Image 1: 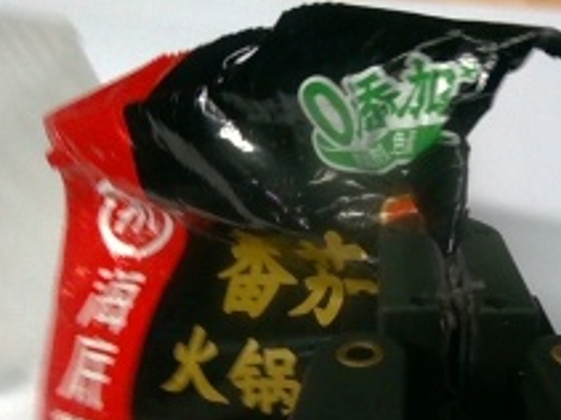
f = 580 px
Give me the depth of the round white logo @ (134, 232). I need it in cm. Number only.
15.4
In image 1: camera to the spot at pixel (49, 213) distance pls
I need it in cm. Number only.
25.6
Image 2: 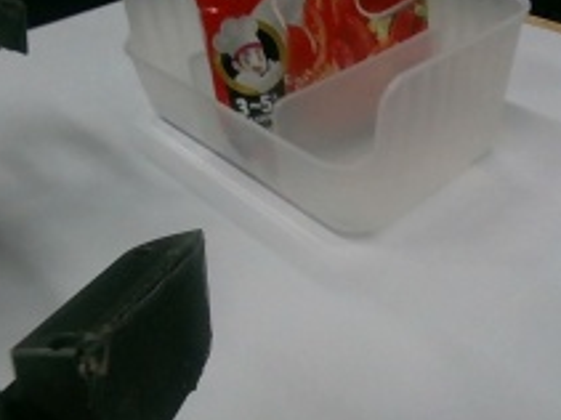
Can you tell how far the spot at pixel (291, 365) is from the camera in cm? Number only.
24.9
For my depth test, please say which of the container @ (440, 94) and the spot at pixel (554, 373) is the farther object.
container @ (440, 94)
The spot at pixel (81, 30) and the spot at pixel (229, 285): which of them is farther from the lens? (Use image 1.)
spot at pixel (81, 30)
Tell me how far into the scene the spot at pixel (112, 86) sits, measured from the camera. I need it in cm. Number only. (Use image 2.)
47.4
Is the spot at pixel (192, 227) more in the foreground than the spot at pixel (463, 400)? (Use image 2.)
no
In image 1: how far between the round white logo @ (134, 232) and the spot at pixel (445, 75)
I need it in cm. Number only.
9.0
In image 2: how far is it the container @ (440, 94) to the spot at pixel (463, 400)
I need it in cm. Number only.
13.9
